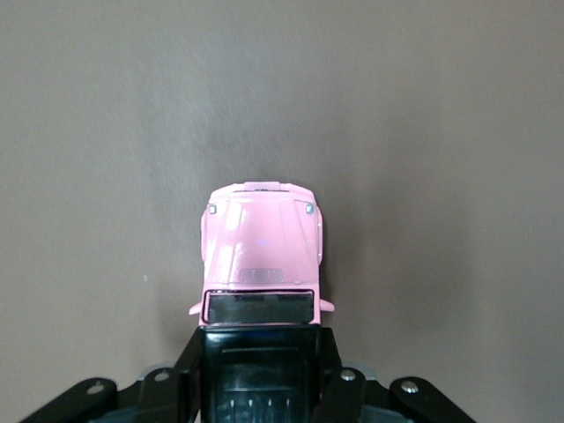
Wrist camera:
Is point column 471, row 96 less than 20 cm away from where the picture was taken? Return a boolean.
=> true
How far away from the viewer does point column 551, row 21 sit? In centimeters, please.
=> About 15.9 cm.
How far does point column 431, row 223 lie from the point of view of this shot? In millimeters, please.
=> Its depth is about 164 mm.
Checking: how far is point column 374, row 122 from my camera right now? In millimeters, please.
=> It's about 162 mm away.
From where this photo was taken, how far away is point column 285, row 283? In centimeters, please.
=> That's 12.9 cm.
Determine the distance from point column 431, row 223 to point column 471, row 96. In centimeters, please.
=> I get 6.3 cm.
